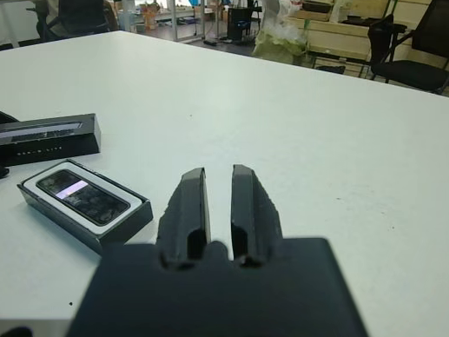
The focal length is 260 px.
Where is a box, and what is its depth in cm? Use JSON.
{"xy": [123, 227], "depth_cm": 19.1}
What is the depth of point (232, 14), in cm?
353.7
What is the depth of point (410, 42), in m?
2.017
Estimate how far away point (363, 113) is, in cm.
41.9
